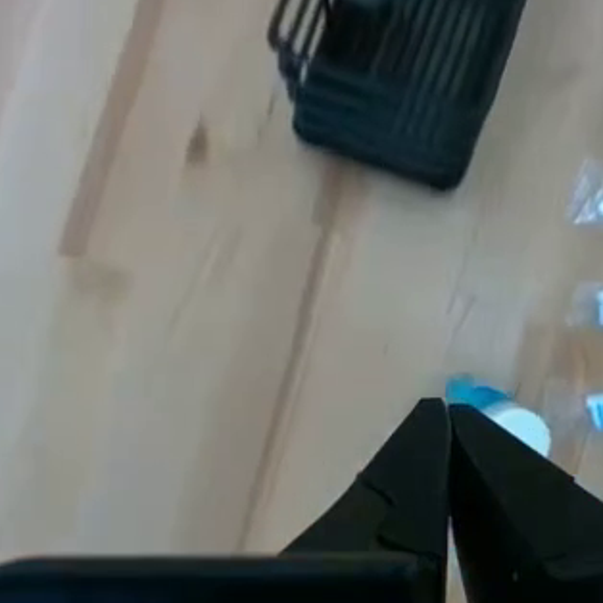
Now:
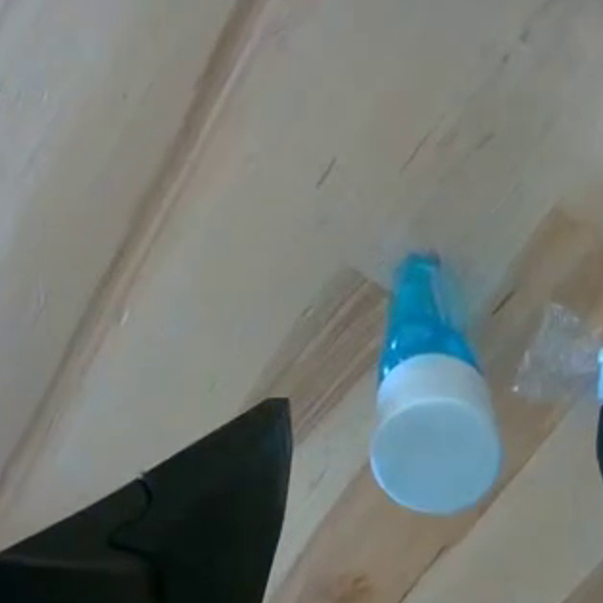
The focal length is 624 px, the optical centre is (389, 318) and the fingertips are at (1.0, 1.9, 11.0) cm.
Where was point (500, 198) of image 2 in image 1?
[492, 329]
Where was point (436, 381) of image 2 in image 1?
[511, 406]
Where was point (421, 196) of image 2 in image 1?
[445, 342]
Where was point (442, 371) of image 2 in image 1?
[510, 404]
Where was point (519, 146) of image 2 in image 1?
[492, 297]
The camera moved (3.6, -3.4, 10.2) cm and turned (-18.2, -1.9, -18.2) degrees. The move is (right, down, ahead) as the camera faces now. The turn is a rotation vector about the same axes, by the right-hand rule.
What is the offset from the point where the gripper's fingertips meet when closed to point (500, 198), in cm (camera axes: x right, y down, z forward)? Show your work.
Same point in image 1: (492, 329)
Lens distortion: small
Without the rotation = (492, 329) rotated by (18.2, 1.9, 18.2) degrees = (541, 165)
Shift in x = 541 − 500 = 41 px
Pixels from centre = 541 − 389 = 152 px
Depth = (focal length × move right − pixels from centre × move ahead) / shift = (624 × 3.6 − 152 × 10.2) / 41 = (2246.4 − 1550.4) / 41 = 696 / 41 = 17.0 cm
Right of the camera = (x − centre x) × depth / focal length = (500 − 389) × 17.0 / 624 = 3.0 cm
Down from the camera = (y − centre y) × depth / focal length = (198 − 318) × 17.0 / 624 = -3.3 cm
From the fingertips = (right, down, depth) − fingertips = (3.0, -3.3, 17.0) − (1.0, 1.9, 11.0) = (2.0, -5.2, 6.0) cm
Between the fingers? no
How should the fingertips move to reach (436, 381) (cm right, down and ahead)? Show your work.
Same point in image 1: (511, 406)
Lens distortion: small
Without the rotation = (511, 406) rotated by (18.2, 1.9, 18.2) degrees = (530, 247)
Shift in y = 247 − 381 = -134 px
Pixels from centre = 247 − 318 = -71 px
Depth = (focal length × move down − pixels from centre × move ahead) / shift = (624 × (-3.4) − (-71) × 10.2) / (-134) = (-2121.6 − (-724.2)) / (-134) = -1397.4 / (-134) = 10.4 cm
Right of the camera = (x − centre x) × depth / focal length = (436 − 389) × 10.4 / 624 = 0.8 cm
Down from the camera = (y − centre y) × depth / focal length = (381 − 318) × 10.4 / 624 = 1.1 cm
From the fingertips = (right, down, depth) − fingertips = (0.8, 1.1, 10.4) − (1.0, 1.9, 11.0) = (-0.2, -0.8, -0.6) cm
Between the fingers? maybe
